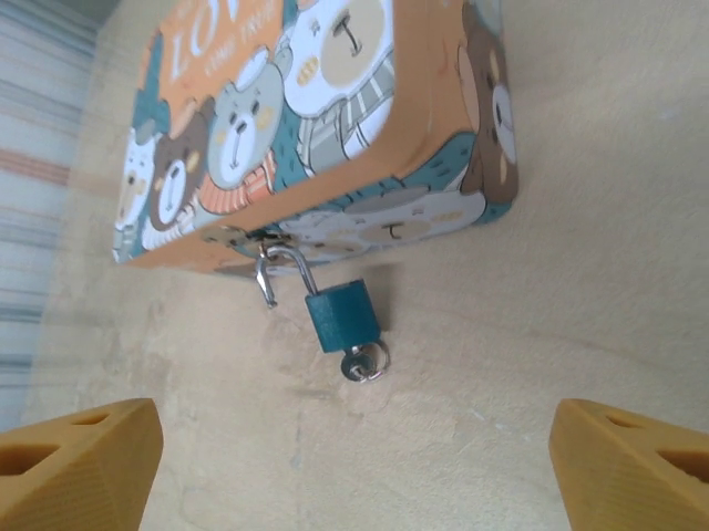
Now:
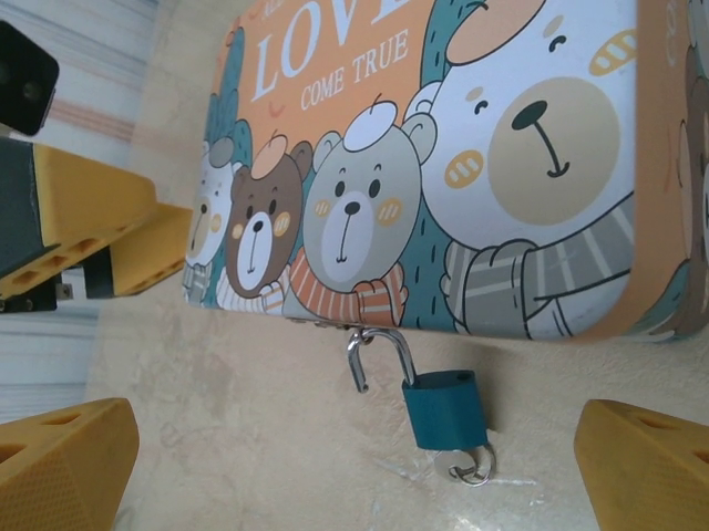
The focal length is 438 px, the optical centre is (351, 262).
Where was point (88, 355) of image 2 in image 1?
[19, 405]
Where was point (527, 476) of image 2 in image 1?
[412, 357]
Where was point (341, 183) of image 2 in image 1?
[234, 114]
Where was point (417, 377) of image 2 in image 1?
[318, 291]
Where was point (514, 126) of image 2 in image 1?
[334, 35]
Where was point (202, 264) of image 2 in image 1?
[129, 225]
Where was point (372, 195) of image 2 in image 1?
[254, 112]
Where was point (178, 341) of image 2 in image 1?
[117, 354]
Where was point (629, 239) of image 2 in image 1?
[392, 75]
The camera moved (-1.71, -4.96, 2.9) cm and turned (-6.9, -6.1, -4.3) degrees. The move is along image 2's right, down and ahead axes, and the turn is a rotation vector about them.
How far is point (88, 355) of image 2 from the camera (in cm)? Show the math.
Match in image 1: (19, 405)
Lens distortion: small
With the camera's turn undone = (19, 405) rotated by (6.9, 6.1, 4.3) degrees = (88, 320)
Disparity in y = 320 - 355 = -35 px
Pixels from centre = 320 - 262 = 58 px
Depth = (focal length * move down - pixels from centre * move ahead) / disparity = (438 * (-4.96) - 58 * 2.9) / (-35) = (-2172.48 - 168.2) / (-35) = -2340.68 / (-35) = 66.9 cm
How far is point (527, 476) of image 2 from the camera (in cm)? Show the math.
Match in image 1: (412, 357)
Lens distortion: small
With the camera's turn undone = (412, 357) rotated by (6.9, 6.1, 4.3) degrees = (453, 310)
Disparity in y = 310 - 476 = -166 px
Pixels from centre = 310 - 262 = 48 px
Depth = (focal length * move down - pixels from centre * move ahead) / disparity = (438 * (-4.96) - 48 * 2.9) / (-166) = (-2172.48 - 139.2) / (-166) = -2311.68 / (-166) = 13.9 cm
